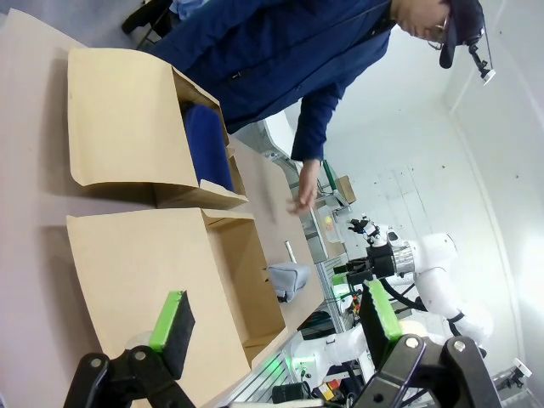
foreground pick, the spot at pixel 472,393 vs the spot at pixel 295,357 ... the spot at pixel 472,393
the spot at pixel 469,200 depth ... 3131mm
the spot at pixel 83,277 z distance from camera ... 254mm
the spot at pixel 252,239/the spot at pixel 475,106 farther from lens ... the spot at pixel 475,106
